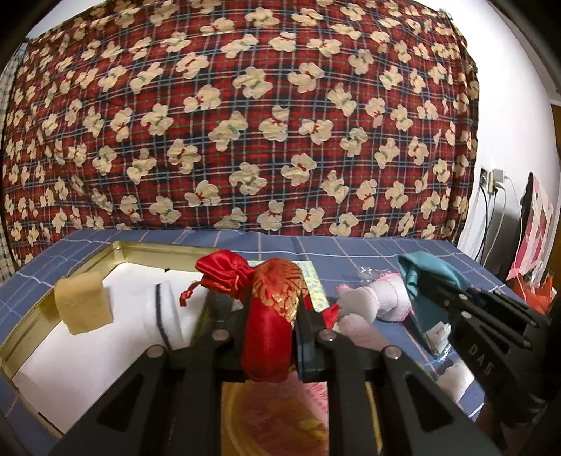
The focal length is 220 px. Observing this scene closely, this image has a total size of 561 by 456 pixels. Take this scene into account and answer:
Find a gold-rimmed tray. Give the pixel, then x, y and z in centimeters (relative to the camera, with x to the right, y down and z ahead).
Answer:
(147, 250), at (-19.7, 1.6, 29.1)

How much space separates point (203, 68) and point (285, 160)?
0.890 ft

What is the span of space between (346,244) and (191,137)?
0.409 metres

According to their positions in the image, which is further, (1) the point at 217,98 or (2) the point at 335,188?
(2) the point at 335,188

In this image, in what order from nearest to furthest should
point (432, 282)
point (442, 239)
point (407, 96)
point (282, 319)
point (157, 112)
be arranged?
point (282, 319) < point (432, 282) < point (157, 112) < point (407, 96) < point (442, 239)

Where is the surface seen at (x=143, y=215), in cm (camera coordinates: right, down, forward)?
(-31.0, -5.8, 43.7)

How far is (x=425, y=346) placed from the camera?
18.8 cm

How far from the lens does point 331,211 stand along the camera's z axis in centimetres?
50.2

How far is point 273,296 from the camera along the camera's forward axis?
0.085 m

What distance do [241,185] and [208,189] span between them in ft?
0.231

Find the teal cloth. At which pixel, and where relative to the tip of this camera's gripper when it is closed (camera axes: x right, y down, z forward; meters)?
(437,264), offset (0.128, -0.015, 0.002)

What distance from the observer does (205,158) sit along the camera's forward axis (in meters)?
0.399

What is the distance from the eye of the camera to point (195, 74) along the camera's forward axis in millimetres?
315

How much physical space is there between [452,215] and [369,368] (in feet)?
2.390

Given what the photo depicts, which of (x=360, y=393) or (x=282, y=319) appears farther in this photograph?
(x=282, y=319)

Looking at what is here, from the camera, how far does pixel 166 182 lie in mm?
405

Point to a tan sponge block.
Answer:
(82, 305)

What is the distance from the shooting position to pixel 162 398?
0.153 ft

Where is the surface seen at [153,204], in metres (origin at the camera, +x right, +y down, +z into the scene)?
(-0.273, -0.080, 0.426)

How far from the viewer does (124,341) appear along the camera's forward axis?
164 millimetres
